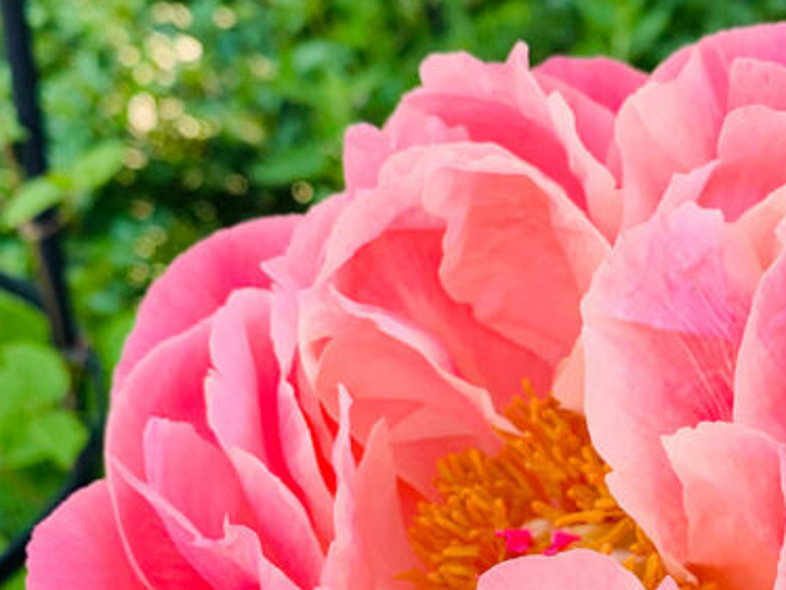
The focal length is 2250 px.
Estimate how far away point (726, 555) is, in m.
0.328
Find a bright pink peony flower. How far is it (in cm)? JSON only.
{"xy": [627, 580], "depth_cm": 29.3}
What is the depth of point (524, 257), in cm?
36.1
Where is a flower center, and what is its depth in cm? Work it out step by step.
Position in the image: (526, 525)
Edge pixels: (412, 542), (618, 509)
Apparent size = sqrt((618 - 412)^2 + (542 - 509)^2) = 209 px
Actual size: about 3.3 cm
Distance = focal length * actual size / apparent size = 2250 * 3.3 / 209 = 35.5 cm
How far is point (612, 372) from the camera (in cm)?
32.2
